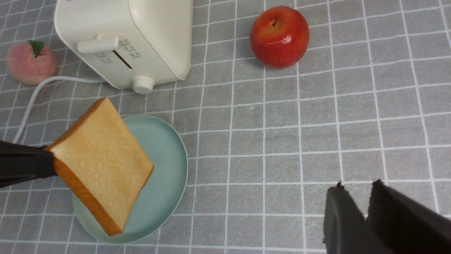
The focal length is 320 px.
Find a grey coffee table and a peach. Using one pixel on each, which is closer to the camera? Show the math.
Grey coffee table: pixel (317, 141), depth ≈ 41.1 cm
Peach: pixel (30, 65), depth ≈ 55.1 cm
Compare the depths: 41.1 < 55.1
Closer: grey coffee table
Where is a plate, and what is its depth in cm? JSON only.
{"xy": [165, 165], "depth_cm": 46.3}
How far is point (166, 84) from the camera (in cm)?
51.8
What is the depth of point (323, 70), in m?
0.45
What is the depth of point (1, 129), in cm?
59.1
